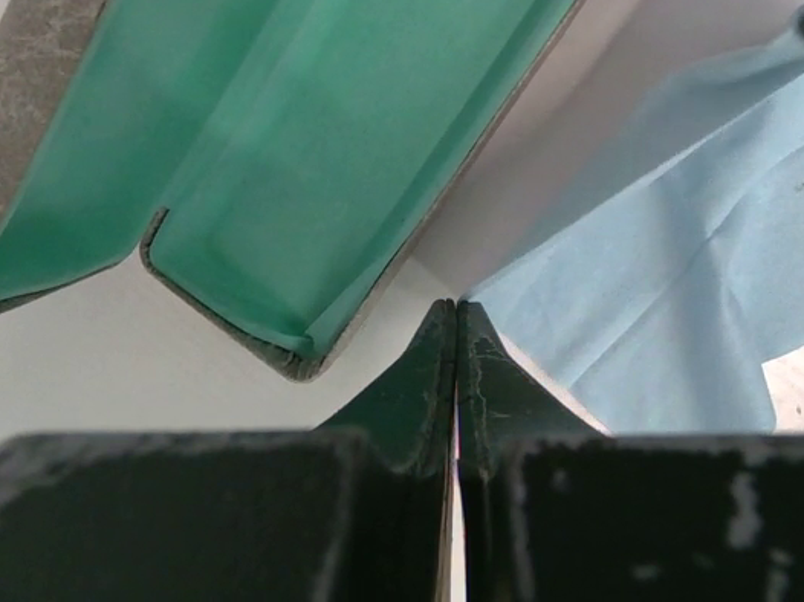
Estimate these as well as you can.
Q: Is the light blue cloth located at x=765, y=213 less than 50 millimeters away from the gripper tips or not? Answer yes or no.
A: No.
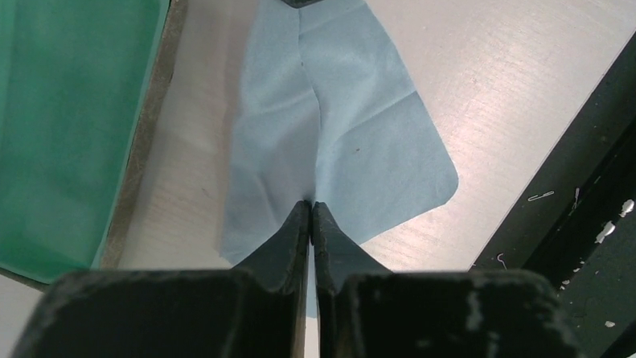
Q: Is the light blue cloth located at x=337, y=144 less than 16 millimeters away from the gripper tips or not? Answer yes or no.
A: No.
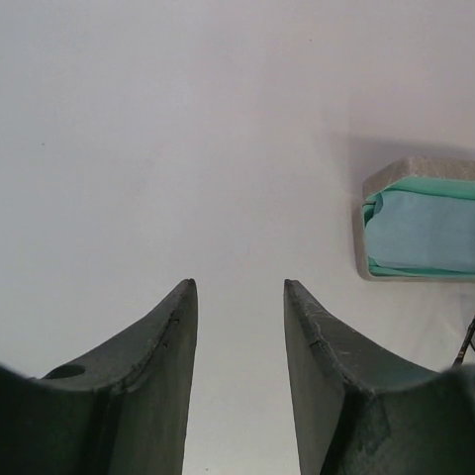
Q: Is the light blue cloth located at x=427, y=232 less than 170 millimeters away from the gripper tips or not? Answer yes or no.
A: No.
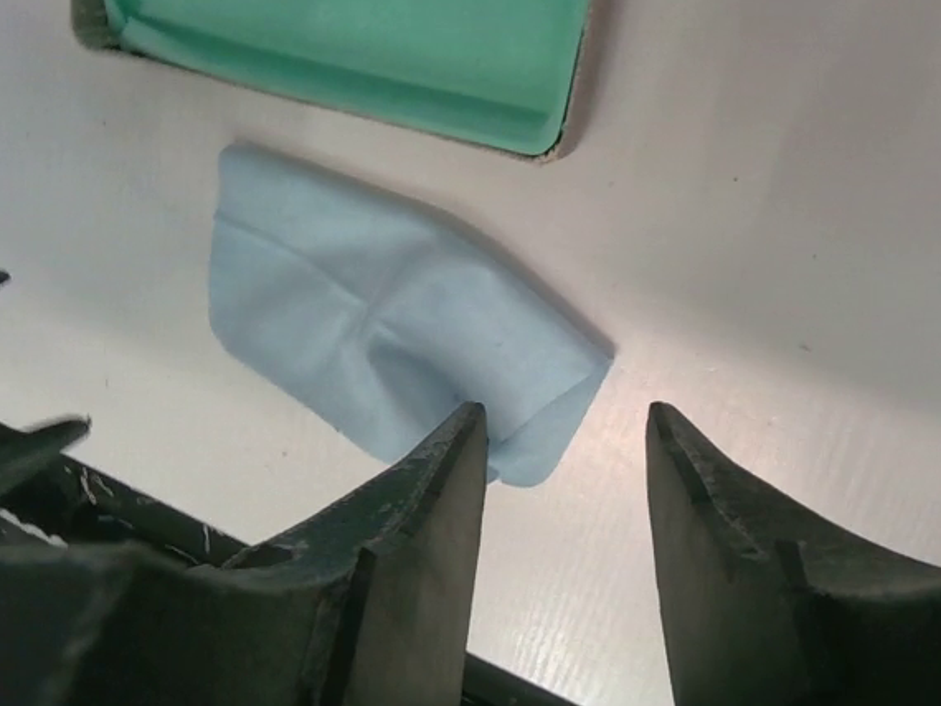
Q: Is the light blue cloth located at x=370, y=312 less than 100 millimeters away from the gripper tips or not? Answer yes or no.
A: Yes.
